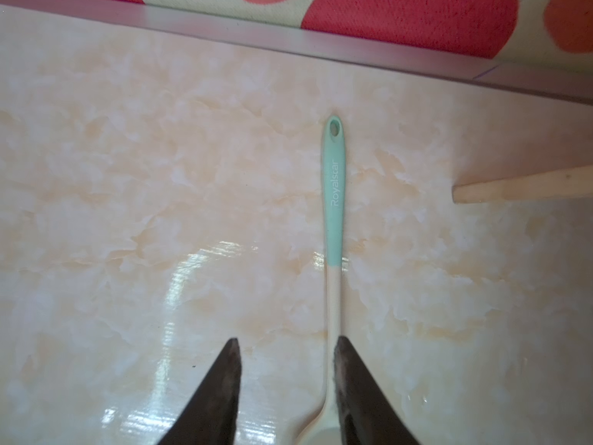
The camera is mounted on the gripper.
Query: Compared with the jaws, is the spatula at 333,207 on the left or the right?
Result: For alignment with the spatula at 333,207, the direction of travel is right.
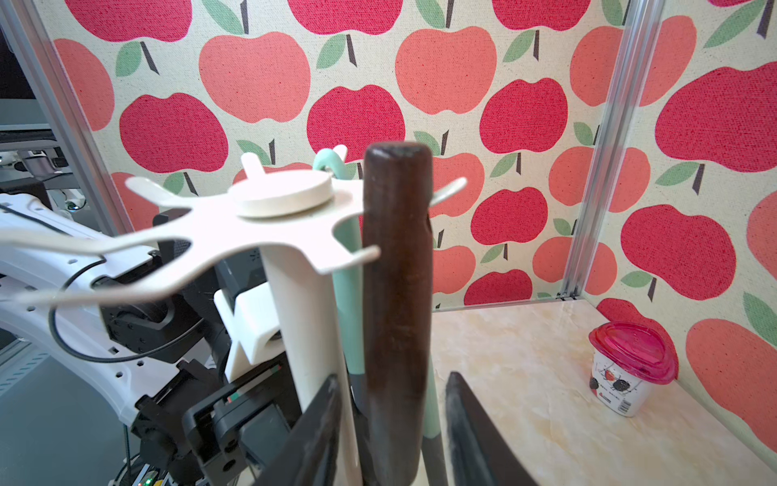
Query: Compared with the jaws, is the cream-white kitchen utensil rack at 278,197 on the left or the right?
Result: For alignment with the cream-white kitchen utensil rack at 278,197, the direction of travel is left.
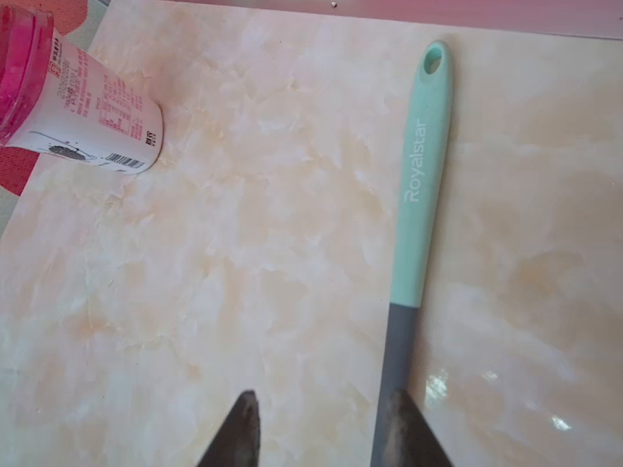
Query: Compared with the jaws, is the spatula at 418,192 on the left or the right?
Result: For alignment with the spatula at 418,192, the direction of travel is right.
